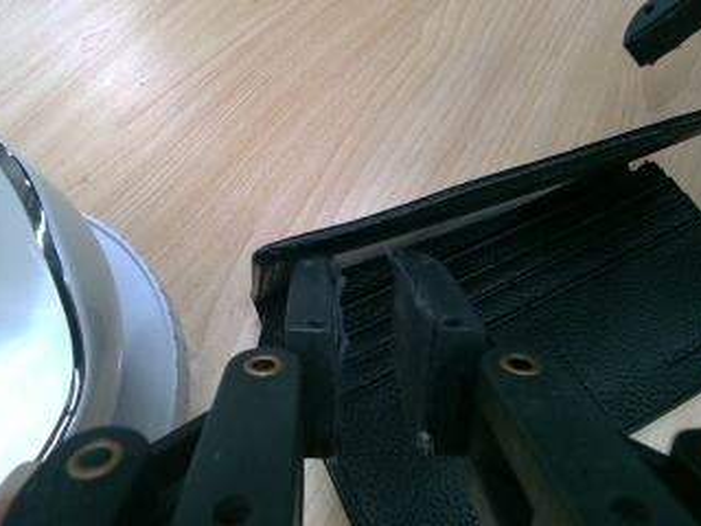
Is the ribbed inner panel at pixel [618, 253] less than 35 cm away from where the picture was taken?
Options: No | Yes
Yes
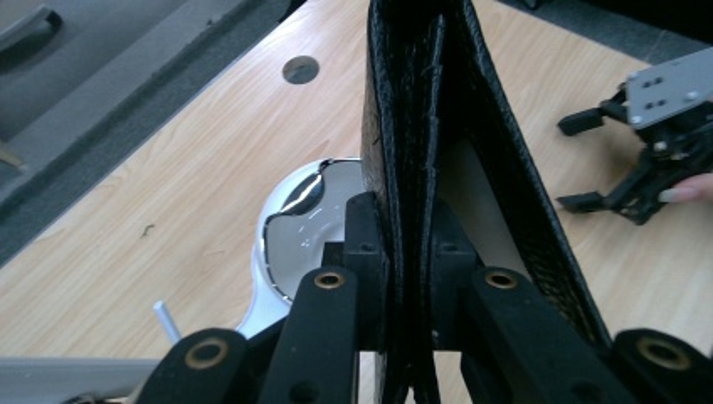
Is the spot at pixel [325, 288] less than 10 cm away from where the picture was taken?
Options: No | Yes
Yes
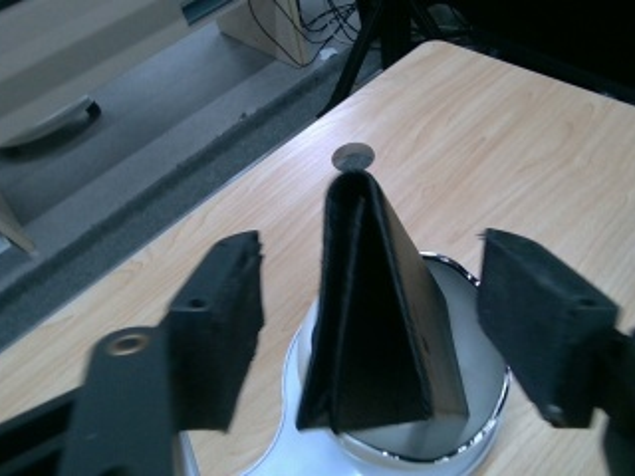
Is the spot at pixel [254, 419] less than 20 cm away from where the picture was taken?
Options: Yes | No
No
